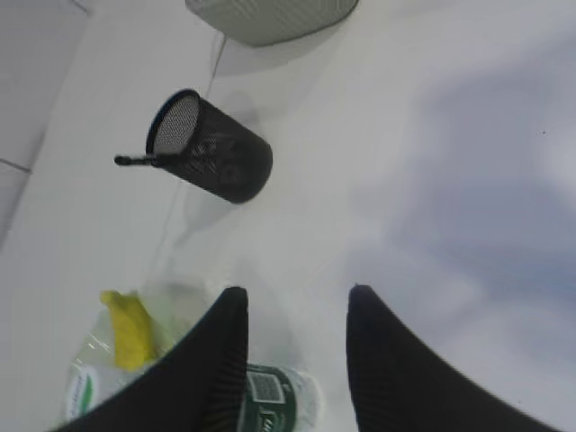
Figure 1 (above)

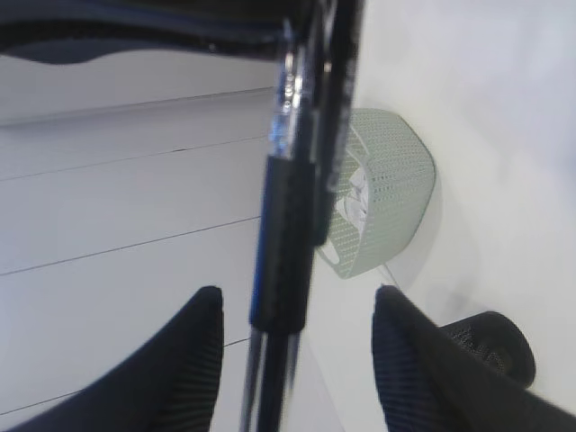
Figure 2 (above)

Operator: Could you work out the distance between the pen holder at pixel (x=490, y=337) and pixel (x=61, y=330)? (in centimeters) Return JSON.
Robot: {"value_cm": 106.7}
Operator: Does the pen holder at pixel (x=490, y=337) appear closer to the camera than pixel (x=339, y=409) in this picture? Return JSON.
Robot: {"value": true}
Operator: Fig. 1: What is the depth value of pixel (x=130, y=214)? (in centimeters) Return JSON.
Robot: {"value_cm": 62.2}
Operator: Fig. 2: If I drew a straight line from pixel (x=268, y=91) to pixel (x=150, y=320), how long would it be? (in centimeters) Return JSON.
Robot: {"value_cm": 107.6}
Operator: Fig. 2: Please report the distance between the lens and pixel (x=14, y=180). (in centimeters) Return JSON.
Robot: {"value_cm": 144.7}
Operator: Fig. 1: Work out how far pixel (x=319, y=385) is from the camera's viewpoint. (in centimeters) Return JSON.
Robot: {"value_cm": 34.5}
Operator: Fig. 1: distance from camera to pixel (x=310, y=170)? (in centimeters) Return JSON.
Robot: {"value_cm": 43.1}
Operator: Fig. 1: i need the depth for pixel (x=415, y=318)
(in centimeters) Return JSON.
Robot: {"value_cm": 31.5}
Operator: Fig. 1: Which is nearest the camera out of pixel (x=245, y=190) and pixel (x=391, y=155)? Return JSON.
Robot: {"value": "pixel (x=391, y=155)"}
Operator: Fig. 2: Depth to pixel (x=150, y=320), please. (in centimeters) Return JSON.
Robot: {"value_cm": 116.6}
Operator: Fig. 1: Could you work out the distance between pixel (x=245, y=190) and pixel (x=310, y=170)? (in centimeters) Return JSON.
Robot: {"value_cm": 7.8}
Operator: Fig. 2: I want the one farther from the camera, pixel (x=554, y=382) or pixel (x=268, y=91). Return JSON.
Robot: {"value": "pixel (x=268, y=91)"}
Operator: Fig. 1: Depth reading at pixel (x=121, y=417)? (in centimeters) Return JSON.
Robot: {"value_cm": 6.4}
